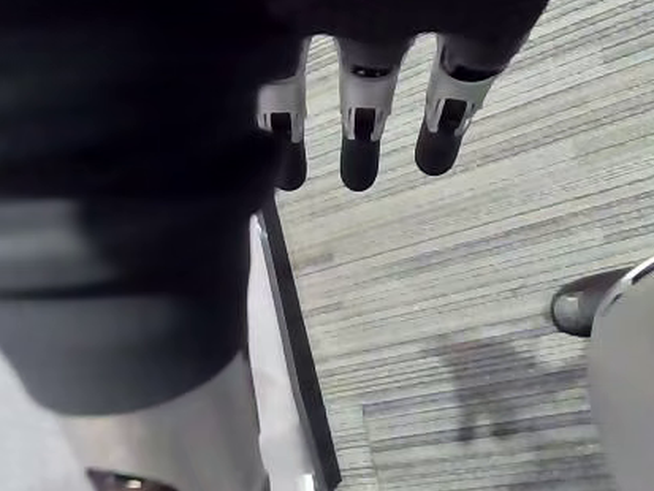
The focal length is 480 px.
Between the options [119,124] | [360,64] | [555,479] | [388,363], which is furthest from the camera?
[388,363]

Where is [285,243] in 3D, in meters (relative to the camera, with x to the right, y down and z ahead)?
(-0.065, -0.003, 0.746)

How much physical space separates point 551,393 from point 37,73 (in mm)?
625

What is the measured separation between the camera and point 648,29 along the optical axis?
1.917 feet

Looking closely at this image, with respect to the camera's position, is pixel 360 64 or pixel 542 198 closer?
pixel 360 64

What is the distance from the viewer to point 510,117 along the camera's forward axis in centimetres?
63.3

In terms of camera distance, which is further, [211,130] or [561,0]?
[561,0]

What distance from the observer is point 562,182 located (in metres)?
0.594

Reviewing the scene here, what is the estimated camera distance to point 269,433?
1.869 ft

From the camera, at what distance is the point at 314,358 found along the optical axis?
2.284ft

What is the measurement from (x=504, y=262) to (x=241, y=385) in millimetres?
590

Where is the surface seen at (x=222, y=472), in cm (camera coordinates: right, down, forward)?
(-1.5, 3.2, 6.4)

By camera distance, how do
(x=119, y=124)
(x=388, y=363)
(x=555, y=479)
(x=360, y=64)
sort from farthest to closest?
(x=388, y=363) → (x=555, y=479) → (x=360, y=64) → (x=119, y=124)

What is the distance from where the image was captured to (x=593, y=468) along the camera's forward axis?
52.7 centimetres

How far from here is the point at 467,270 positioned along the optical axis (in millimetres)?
624

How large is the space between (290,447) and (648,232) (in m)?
0.502

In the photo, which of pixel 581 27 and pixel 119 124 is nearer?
pixel 119 124

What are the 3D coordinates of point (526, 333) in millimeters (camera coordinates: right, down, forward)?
(245, 109, 581)

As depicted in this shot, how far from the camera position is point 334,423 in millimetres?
667

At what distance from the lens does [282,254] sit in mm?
736

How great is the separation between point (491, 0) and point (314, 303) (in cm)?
65.3

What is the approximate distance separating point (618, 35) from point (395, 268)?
38.8 cm

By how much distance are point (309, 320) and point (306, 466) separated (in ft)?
0.673
